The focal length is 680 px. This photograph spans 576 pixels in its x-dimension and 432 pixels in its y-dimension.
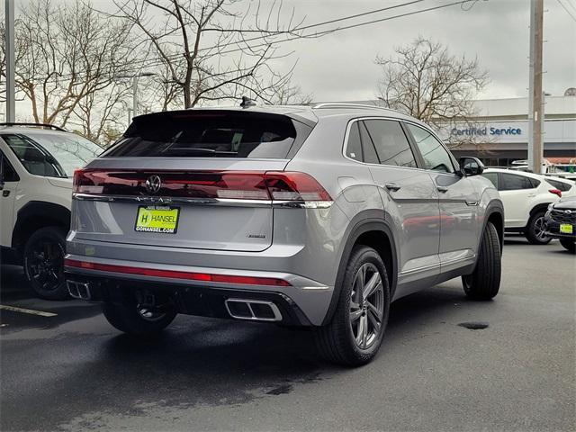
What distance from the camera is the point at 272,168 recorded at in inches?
165

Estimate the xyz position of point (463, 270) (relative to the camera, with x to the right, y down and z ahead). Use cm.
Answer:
(173, 53, 668)

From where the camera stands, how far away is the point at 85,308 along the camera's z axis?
22.8 feet

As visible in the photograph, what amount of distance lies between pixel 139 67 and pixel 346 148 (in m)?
15.6

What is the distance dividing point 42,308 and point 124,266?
9.59 feet

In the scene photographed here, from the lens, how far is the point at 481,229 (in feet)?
23.0

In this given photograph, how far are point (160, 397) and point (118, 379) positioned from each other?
0.50 m

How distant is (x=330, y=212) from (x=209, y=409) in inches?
55.8

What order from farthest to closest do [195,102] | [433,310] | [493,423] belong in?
[195,102] > [433,310] > [493,423]

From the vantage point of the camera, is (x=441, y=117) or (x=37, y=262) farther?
(x=441, y=117)

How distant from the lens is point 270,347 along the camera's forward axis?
5.38 metres

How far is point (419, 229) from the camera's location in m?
5.66

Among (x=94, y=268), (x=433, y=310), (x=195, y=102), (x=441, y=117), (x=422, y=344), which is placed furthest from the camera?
(x=441, y=117)

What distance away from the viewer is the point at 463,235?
21.7 feet

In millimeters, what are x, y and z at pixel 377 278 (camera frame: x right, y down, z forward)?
(655, 458, 4984)

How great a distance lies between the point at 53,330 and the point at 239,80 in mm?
8865

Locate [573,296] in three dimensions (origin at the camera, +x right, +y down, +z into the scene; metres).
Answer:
(3.26, 0.92, 7.77)

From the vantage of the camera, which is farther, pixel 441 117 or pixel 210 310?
pixel 441 117

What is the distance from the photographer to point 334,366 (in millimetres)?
4875

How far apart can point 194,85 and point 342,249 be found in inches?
435

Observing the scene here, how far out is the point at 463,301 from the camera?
7.41 metres

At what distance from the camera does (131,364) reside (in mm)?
4887
